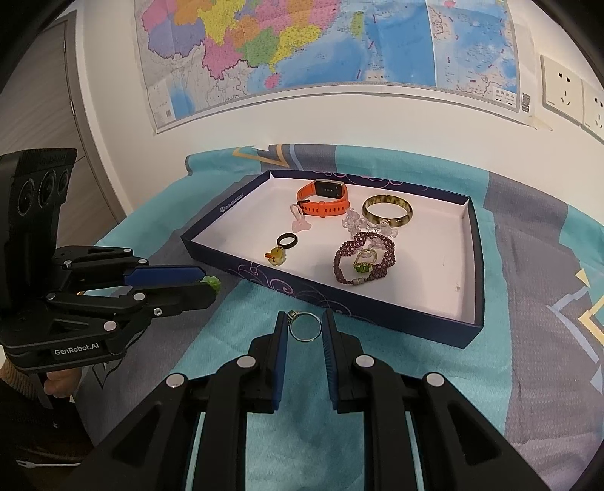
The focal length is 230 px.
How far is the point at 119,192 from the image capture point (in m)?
1.033

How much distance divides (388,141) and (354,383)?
358mm

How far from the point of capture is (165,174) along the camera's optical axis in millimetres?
694

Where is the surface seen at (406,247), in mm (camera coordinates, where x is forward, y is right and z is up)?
(218, 104, 14)

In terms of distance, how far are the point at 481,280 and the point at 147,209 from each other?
1.861ft

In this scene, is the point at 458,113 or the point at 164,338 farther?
the point at 458,113

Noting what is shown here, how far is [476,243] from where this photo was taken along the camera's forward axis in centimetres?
17.5

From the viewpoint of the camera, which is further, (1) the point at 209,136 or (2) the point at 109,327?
(1) the point at 209,136

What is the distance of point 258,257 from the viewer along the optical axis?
0.784 ft

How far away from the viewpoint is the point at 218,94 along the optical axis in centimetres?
39.0

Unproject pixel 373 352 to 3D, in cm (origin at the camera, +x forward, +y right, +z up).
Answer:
(14.8, 4.9, -6.4)

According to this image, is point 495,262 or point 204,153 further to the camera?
point 204,153

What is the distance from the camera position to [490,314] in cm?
14.5

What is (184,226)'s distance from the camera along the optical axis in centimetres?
32.1

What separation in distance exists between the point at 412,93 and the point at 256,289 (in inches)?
13.30

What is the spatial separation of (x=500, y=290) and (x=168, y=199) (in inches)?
22.39

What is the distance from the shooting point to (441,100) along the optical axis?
22.6cm

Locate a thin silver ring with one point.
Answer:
[305,328]
